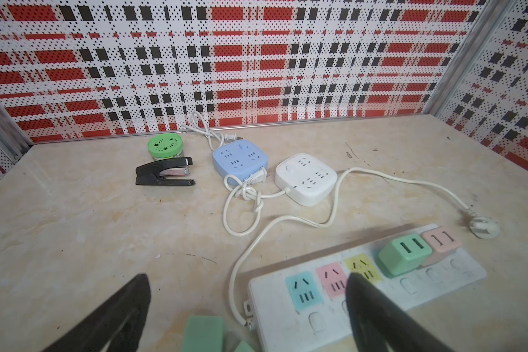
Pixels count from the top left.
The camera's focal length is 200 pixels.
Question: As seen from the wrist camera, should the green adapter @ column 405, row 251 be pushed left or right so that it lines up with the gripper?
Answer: left

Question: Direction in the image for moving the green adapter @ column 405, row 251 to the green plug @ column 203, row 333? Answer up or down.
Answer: down

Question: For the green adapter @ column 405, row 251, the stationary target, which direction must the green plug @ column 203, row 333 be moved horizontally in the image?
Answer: right

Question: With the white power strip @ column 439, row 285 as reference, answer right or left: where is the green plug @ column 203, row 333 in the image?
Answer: left

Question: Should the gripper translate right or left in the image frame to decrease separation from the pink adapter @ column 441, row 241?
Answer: right

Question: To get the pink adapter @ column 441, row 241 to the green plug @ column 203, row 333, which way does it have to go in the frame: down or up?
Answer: down

